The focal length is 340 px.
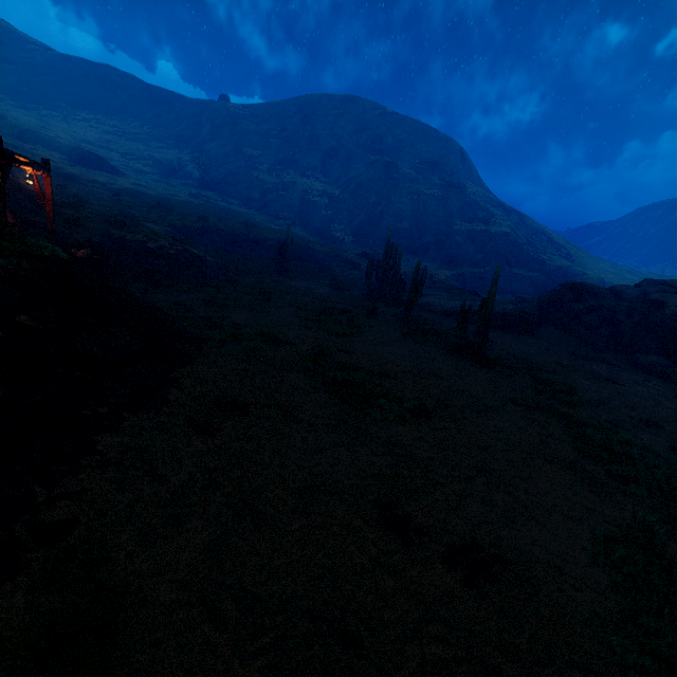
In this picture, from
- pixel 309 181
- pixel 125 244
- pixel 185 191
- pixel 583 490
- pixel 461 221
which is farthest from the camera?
pixel 309 181

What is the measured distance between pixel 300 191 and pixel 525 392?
6269cm

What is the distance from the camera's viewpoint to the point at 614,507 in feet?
20.1

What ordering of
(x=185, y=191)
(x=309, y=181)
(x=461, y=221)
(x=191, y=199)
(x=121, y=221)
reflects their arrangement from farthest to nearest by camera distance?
1. (x=309, y=181)
2. (x=461, y=221)
3. (x=185, y=191)
4. (x=191, y=199)
5. (x=121, y=221)

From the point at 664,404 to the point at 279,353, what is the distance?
13.8 m

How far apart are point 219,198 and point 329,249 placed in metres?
29.8

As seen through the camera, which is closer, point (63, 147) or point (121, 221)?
point (121, 221)

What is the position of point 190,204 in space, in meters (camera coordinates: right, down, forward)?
(-19.66, -17.83, 45.09)

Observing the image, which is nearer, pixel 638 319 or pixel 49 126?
pixel 638 319

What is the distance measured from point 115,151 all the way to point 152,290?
68.6 meters

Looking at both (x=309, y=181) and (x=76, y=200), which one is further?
(x=309, y=181)

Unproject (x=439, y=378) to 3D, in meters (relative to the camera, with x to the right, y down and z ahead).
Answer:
(3.40, 1.34, 11.40)

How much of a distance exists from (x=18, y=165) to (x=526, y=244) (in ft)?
211

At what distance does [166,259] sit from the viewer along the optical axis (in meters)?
19.5

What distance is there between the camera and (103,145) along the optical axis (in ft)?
218

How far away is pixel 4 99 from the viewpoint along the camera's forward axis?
7044cm

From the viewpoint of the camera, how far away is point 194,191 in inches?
2213

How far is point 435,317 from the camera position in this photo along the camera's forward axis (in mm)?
22141

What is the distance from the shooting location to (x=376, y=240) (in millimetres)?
55875

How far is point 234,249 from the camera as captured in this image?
33.7m

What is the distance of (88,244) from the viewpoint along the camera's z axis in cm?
1630

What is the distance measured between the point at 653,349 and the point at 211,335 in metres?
22.0

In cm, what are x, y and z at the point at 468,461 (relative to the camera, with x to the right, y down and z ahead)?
(261, 248, 681)
